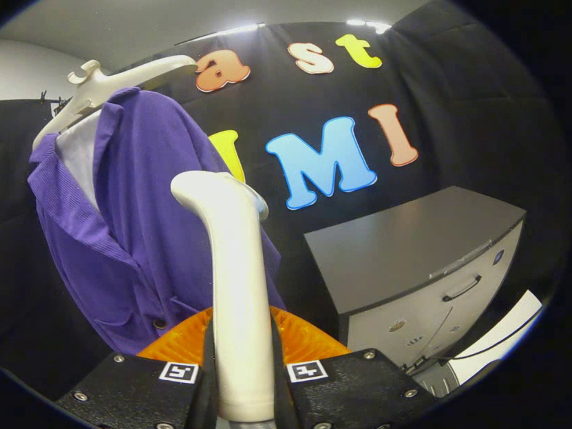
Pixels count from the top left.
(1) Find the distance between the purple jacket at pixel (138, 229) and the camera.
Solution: 0.238 m
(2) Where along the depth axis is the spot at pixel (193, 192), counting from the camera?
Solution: 0.147 m
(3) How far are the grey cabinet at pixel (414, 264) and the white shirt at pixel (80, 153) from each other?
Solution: 0.598 m
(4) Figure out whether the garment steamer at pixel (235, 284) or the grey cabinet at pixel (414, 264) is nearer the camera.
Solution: The garment steamer
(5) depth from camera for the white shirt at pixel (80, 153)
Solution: 0.232 m
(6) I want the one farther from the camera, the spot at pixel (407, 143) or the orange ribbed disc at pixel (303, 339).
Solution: The spot at pixel (407, 143)
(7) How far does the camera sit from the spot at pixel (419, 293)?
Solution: 0.299 m
